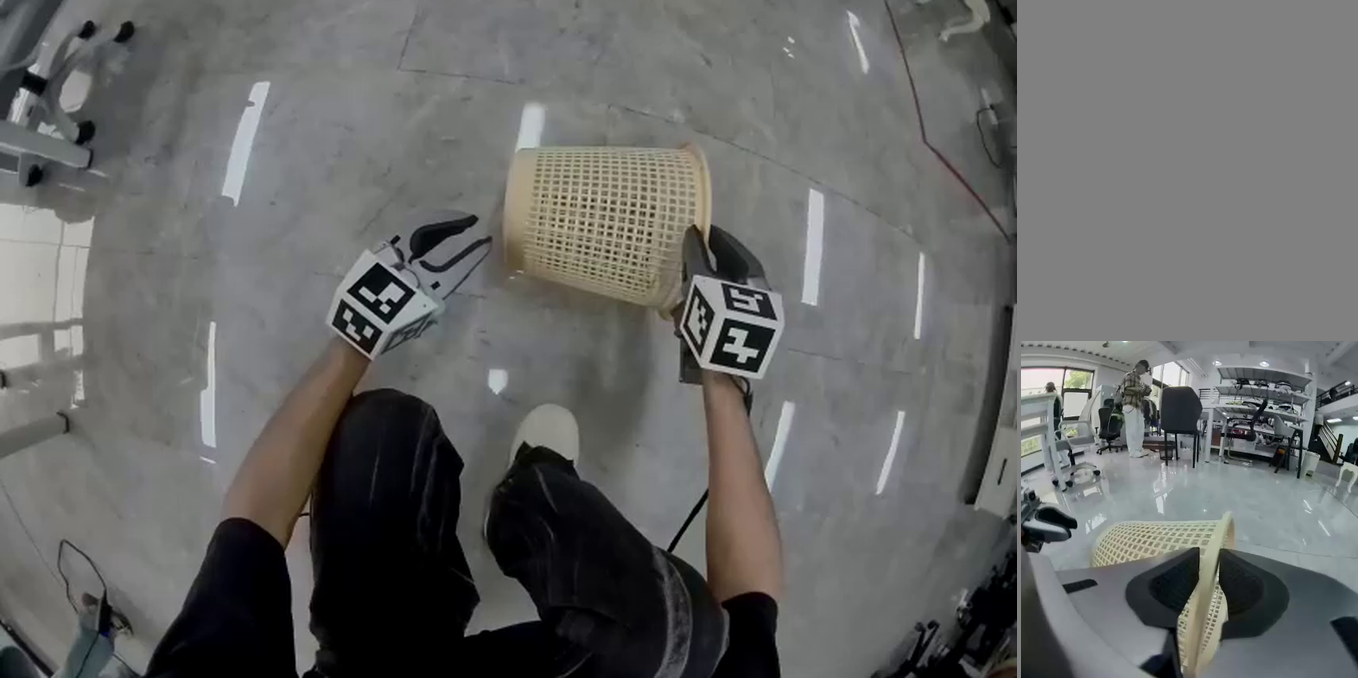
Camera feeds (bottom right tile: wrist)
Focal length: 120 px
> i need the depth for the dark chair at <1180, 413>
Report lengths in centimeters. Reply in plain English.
The camera sees the dark chair at <1180, 413> at a depth of 93.4 centimeters.
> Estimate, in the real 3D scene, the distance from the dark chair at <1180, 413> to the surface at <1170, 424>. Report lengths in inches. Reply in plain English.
A string stretched from the dark chair at <1180, 413> to the surface at <1170, 424> would measure 5.9 inches.
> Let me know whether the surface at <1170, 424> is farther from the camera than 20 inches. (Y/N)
Y
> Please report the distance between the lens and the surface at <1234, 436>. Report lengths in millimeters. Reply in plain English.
The surface at <1234, 436> sits 1379 millimeters from the camera.
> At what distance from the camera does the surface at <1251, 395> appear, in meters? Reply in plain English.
From where the picture was taken, the surface at <1251, 395> is about 1.597 meters away.
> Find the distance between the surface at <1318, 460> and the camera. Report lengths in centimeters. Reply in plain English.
The surface at <1318, 460> appears at a camera distance of 113.9 centimeters.
